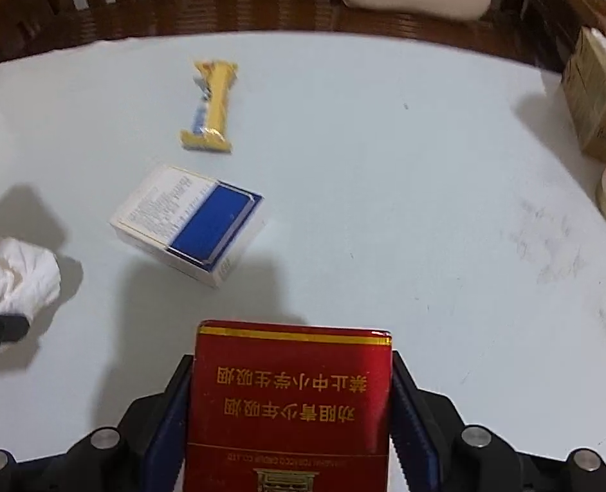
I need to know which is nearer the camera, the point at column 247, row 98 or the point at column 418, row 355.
point at column 418, row 355
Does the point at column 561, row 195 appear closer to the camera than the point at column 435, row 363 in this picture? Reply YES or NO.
NO
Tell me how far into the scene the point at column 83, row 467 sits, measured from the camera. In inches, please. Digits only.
2.4
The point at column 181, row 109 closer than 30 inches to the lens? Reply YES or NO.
YES
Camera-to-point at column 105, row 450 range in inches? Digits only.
2.6
